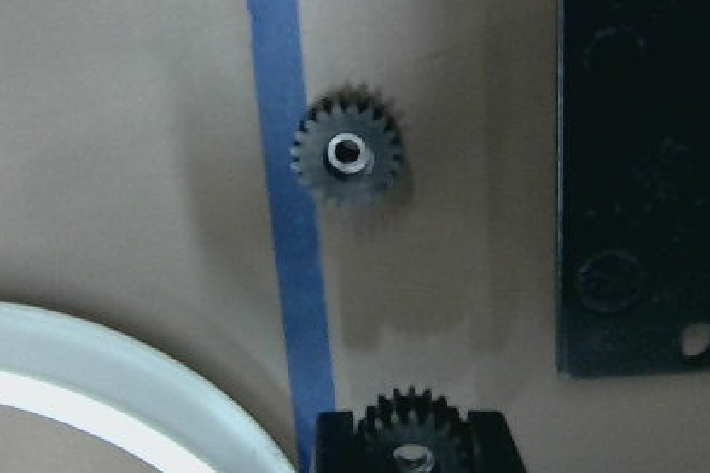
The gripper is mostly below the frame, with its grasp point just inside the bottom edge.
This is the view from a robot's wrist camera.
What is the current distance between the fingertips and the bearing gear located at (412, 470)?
Roughly 16 millimetres.
